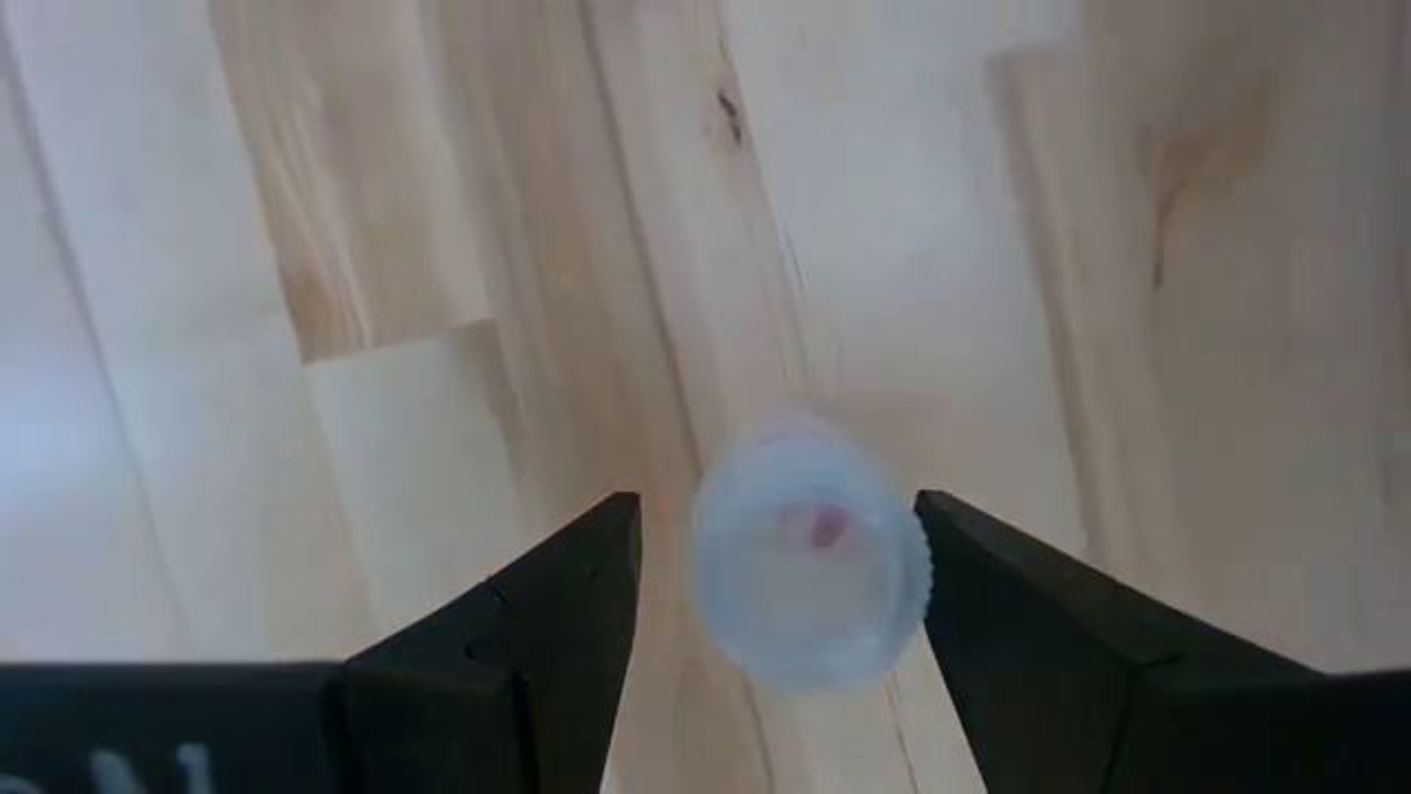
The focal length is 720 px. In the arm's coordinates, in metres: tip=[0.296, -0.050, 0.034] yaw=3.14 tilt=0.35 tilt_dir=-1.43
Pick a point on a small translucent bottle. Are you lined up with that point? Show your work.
Small translucent bottle: pixel (810, 578)
Where the gripper would land: (781, 522)
Gap right in the picture ≈ 0.002 m
Gap up in the picture ≈ -0.003 m
Picture right, in the arm's axes = (cos(yaw), sin(yaw)) = (cos(3.14), sin(3.14)) = (-1.000, 0.002)
Picture up, in the arm's axes = (-sin(yaw), cos(yaw)) = (-0.002, -1.000)
Move = gap right × picture right + gap up × picture up = 0.002 × (-1.000, 0.002) + (-0.003) × (-0.002, -1.000) = (-0.002, 0.003) m
Target = tip + move = (0.296, -0.050) + (-0.002, 0.003) = (0.294, -0.047) m
Length of the move = √((-0.002)² + 0.003²) = 0.004 m
Lined up (within 0.02 m)? 0.004 < 0.02, so yes
